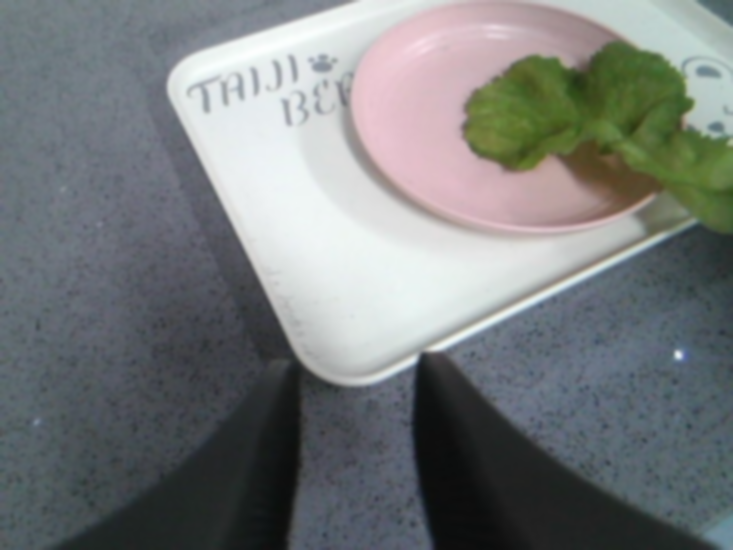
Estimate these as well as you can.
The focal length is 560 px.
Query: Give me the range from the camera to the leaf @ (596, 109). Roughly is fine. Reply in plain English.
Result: Close to 348mm.
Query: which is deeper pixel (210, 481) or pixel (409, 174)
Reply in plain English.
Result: Pixel (409, 174) is more distant.
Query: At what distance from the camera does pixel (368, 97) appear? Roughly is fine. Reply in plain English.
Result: 372mm.
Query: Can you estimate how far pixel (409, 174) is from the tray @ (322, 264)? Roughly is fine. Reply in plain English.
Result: Straight line: 75mm.
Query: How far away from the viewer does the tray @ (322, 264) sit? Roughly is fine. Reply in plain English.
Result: Roughly 321mm.
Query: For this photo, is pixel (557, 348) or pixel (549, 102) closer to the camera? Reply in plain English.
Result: Closer: pixel (557, 348)
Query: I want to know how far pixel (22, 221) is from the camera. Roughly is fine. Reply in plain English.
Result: Approximately 327mm.
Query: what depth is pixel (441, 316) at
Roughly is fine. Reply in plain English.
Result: 296mm.
